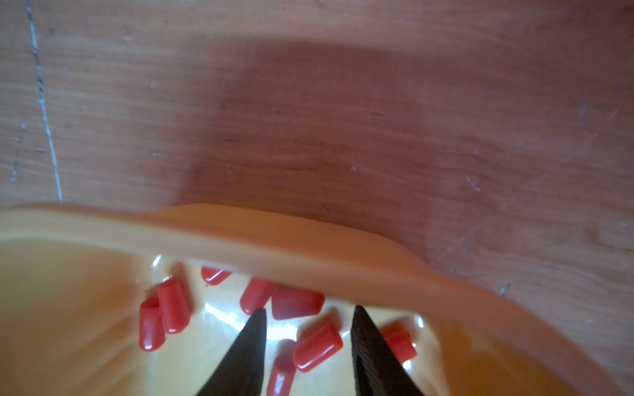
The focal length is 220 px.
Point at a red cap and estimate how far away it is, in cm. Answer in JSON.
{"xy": [150, 323], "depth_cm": 11.1}
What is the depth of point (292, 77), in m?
0.10
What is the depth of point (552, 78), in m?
0.09
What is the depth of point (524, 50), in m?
0.09
